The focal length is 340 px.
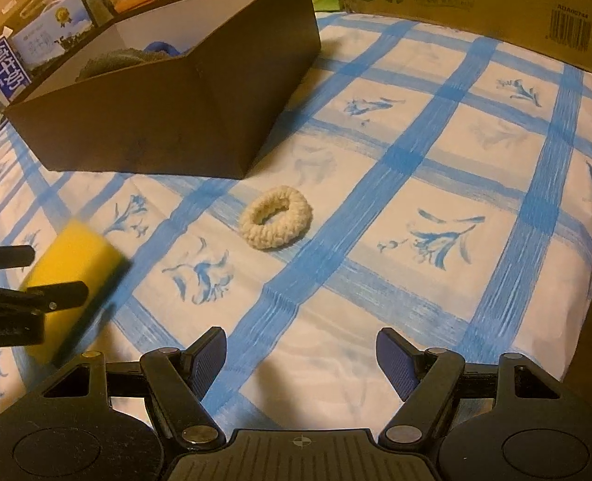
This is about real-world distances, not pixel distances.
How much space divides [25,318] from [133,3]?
80.1 cm

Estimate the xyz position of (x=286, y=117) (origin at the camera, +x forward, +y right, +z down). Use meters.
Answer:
(0.318, -0.009, -0.117)

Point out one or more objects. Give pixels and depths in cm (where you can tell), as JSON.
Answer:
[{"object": "ring", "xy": [277, 222]}, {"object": "box", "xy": [191, 101], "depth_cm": 22.1}, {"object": "sponge", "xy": [75, 264], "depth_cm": 22.7}]

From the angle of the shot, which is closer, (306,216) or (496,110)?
(306,216)

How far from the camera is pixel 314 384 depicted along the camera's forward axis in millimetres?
176

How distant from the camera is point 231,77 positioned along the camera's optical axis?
0.771ft

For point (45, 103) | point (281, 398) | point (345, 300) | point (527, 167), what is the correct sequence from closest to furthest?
point (281, 398)
point (345, 300)
point (527, 167)
point (45, 103)

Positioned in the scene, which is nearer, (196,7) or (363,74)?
(363,74)

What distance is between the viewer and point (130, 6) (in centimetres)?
62.0

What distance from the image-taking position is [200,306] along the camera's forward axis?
221 millimetres

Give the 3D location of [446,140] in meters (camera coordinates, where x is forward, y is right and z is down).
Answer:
(0.258, 0.123, -0.083)

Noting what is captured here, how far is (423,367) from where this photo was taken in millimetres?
93

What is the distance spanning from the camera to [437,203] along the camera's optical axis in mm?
225

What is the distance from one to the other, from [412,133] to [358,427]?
0.226m

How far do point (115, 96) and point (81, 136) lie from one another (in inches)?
3.89

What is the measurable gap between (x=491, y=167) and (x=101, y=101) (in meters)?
0.319

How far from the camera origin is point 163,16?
1.326ft

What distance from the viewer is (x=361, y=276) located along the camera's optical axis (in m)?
0.208
